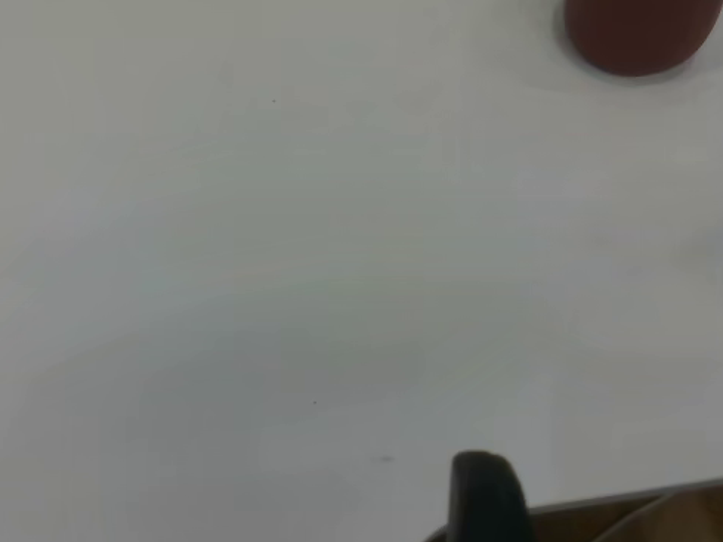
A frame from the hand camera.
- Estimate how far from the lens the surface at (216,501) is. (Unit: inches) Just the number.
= 17.6
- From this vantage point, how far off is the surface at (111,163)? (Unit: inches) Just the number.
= 21.0
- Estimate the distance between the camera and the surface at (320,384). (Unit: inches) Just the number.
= 18.8
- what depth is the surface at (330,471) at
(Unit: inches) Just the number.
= 18.0
